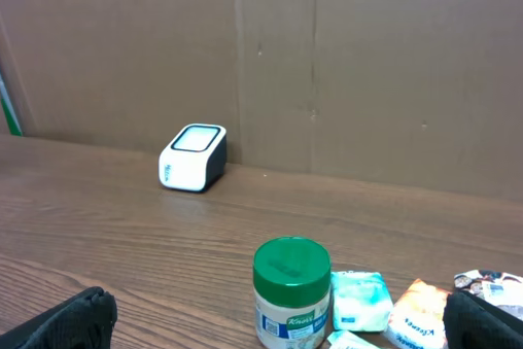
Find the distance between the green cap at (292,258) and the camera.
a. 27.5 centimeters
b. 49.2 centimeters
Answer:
a
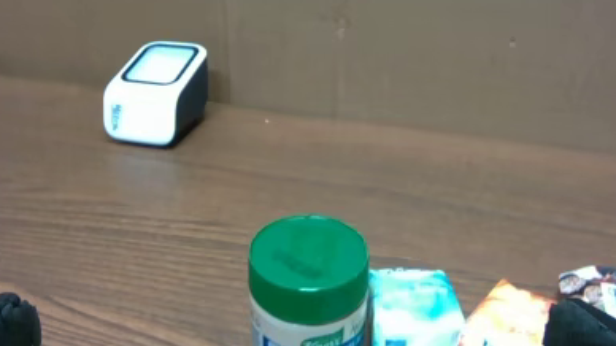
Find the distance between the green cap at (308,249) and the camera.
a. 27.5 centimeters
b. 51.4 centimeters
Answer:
a
